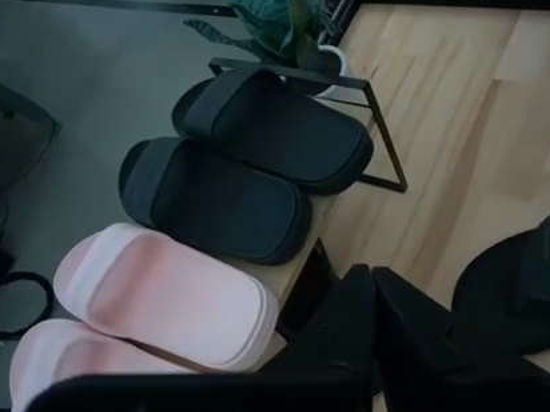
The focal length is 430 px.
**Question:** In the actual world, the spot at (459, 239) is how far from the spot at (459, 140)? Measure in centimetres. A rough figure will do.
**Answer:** The spot at (459, 140) lies at a distance from the spot at (459, 239) of about 13 cm.

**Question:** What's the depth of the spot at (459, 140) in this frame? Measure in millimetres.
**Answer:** In camera coordinates, the spot at (459, 140) has a depth of 501 mm.

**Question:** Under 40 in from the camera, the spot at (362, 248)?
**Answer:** yes

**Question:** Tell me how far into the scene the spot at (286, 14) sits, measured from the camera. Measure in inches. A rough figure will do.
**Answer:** The camera is separated from the spot at (286, 14) by 19 in.

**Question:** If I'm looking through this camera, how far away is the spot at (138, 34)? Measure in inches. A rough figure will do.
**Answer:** Seen from the camera, the spot at (138, 34) lies at a depth of 104 in.

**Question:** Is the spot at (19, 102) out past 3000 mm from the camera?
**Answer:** no

